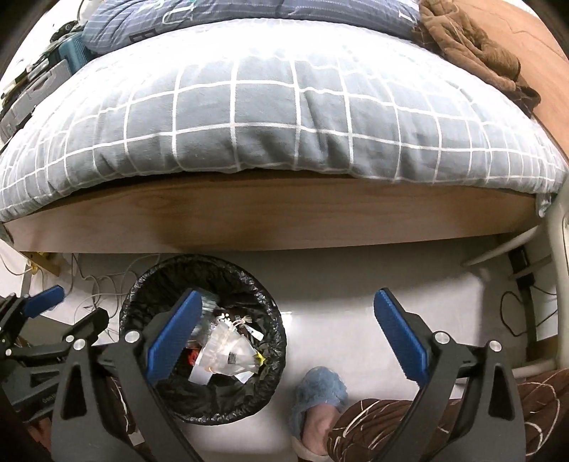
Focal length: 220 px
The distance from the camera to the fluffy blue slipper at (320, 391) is 40 centimetres.
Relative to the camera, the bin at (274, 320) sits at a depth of 29 centimetres.
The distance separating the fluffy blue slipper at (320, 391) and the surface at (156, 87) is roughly 58 centimetres.
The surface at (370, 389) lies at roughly 44 centimetres from the camera.
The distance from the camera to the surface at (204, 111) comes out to 14 centimetres.
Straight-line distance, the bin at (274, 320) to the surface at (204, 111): 27 centimetres.
